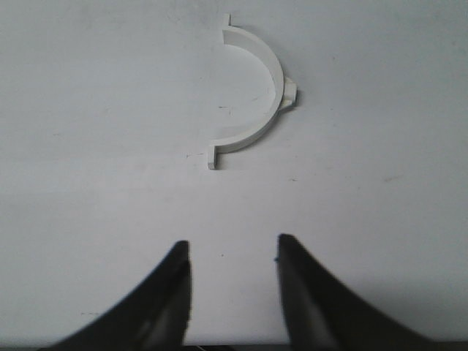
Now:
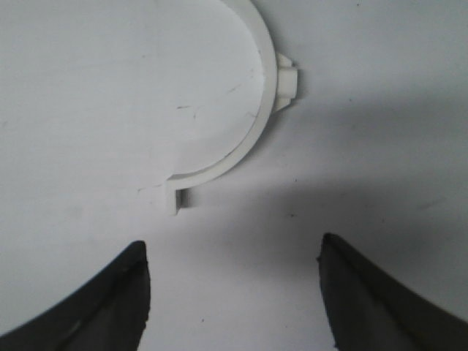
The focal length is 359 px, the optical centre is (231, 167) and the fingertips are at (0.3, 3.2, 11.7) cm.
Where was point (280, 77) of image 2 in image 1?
[285, 87]
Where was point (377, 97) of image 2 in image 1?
[350, 109]
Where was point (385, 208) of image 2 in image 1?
[359, 179]
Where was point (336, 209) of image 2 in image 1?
[324, 178]
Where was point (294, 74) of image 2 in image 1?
[294, 85]
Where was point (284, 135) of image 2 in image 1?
[288, 128]
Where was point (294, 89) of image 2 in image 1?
[294, 93]
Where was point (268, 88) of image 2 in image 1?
[277, 97]
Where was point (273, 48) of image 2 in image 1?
[282, 73]
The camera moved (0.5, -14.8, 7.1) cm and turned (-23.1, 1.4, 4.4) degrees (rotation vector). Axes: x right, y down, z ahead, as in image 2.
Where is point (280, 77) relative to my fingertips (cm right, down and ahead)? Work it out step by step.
In image 1: (285, 87)
Lens distortion: small
Without the rotation = (285, 87) rotated by (23.1, -1.4, -4.4) degrees = (272, -95)
Disparity in y = -95 − 77 = -172 px
Pixels from centre = -95 − 167 = -262 px
Depth = (focal length × move down − pixels from centre × move ahead) ÷ disparity = (359 × (-14.8) − (-262) × 7.1) ÷ (-172) = (-5313.2 − (-1860.2)) ÷ (-172) = -3453 ÷ (-172) = 20.1 cm
Right of the camera = (x − centre x) × depth ÷ focal length = (280 − 231) × 20.1 ÷ 359 = 2.7 cm
Down from the camera = (y − centre y) × depth ÷ focal length = (77 − 167) × 20.1 ÷ 359 = -5.0 cm
Offset = (right, down, depth) − fingertips = (2.7, -5.0, 20.1) − (0.3, 3.2, 11.7) = (2.4, -8.2, 8.4) cm
Between the fingers? no
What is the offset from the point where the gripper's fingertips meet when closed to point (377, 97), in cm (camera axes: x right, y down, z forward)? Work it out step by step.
In image 1: (350, 109)
Lens distortion: small
Without the rotation = (350, 109) rotated by (23.1, -1.4, -4.4) degrees = (348, -69)
Disparity in y = -69 − 97 = -166 px
Pixels from centre = -69 − 167 = -236 px
Depth = (focal length × move down − pixels from centre × move ahead) ÷ disparity = (359 × (-14.8) − (-236) × 7.1) ÷ (-166) = (-5313.2 − (-1675.6)) ÷ (-166) = -3637.6 ÷ (-166) = 21.9 cm
Right of the camera = (x − centre x) × depth ÷ focal length = (377 − 231) × 21.9 ÷ 359 = 8.9 cm
Down from the camera = (y − centre y) × depth ÷ focal length = (97 − 167) × 21.9 ÷ 359 = -4.3 cm
Offset = (right, down, depth) − fingertips = (8.9, -4.3, 21.9) − (0.3, 3.2, 11.7) = (8.6, -7.5, 10.2) cm
Between the fingers? no
